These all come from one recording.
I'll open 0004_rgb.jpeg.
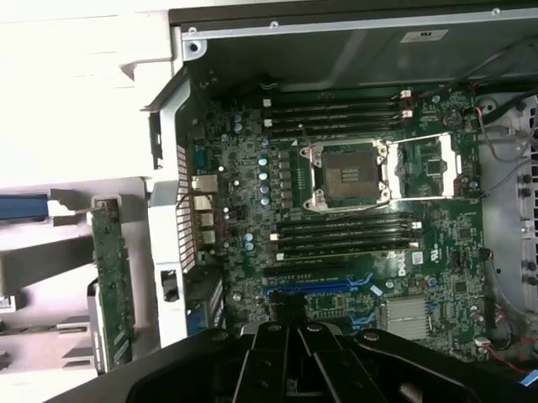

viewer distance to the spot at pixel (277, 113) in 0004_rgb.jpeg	346mm
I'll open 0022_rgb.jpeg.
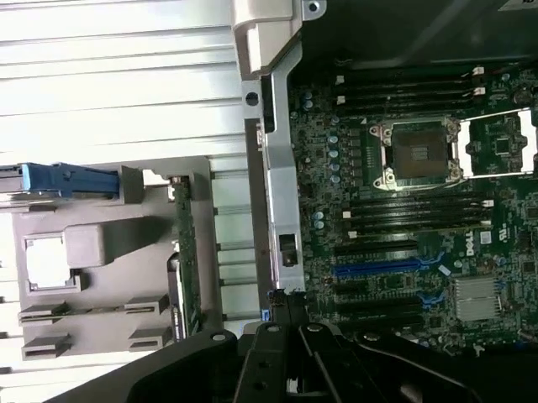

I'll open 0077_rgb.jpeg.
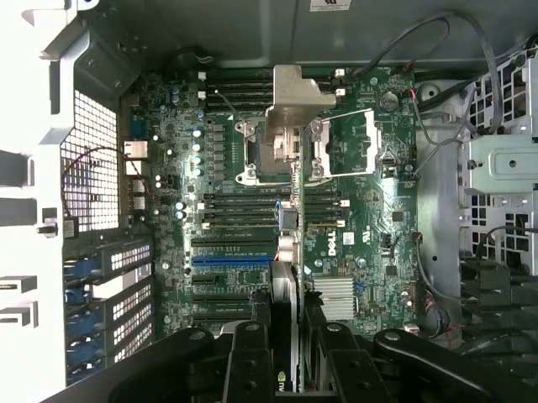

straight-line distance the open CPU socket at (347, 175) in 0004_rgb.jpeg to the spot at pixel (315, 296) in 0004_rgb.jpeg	133mm
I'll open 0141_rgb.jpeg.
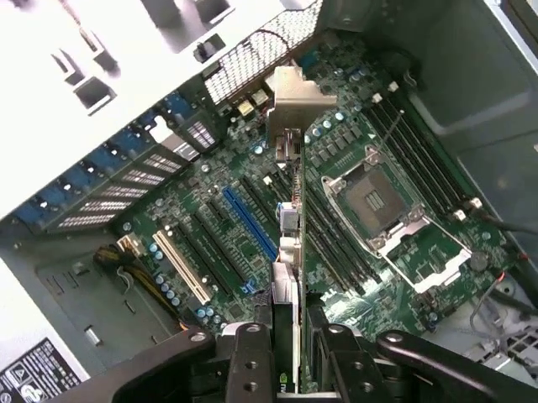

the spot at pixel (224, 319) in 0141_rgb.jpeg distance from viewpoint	340mm
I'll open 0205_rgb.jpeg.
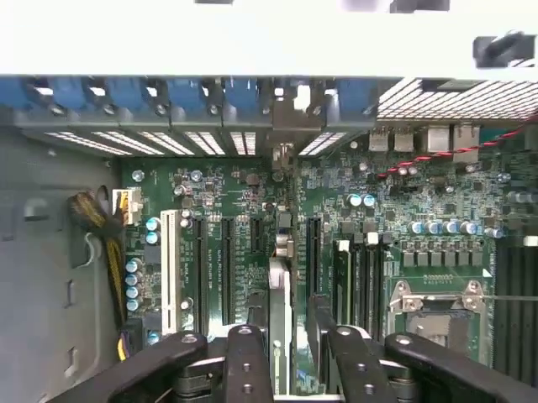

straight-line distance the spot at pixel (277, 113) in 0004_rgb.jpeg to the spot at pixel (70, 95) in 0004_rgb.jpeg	235mm
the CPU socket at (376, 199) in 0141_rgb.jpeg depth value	342mm
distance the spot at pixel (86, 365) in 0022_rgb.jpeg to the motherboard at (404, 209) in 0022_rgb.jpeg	392mm
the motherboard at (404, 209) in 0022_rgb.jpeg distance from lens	349mm
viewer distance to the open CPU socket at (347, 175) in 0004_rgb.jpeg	352mm
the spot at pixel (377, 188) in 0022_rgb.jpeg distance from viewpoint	349mm
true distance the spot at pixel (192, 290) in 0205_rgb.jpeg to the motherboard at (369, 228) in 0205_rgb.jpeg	135mm
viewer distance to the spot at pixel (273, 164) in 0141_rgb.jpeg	340mm
